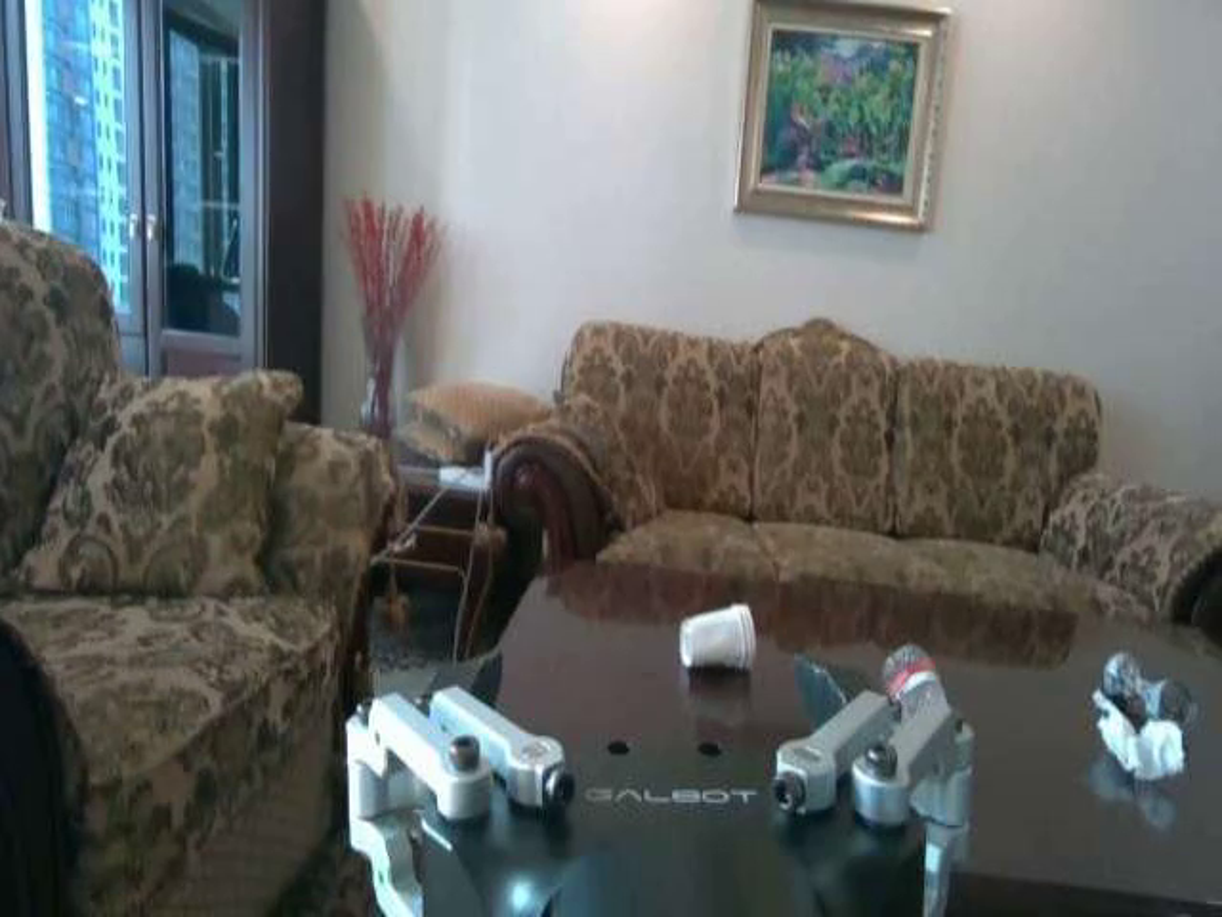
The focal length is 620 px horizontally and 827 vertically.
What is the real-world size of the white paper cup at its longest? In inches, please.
4.7

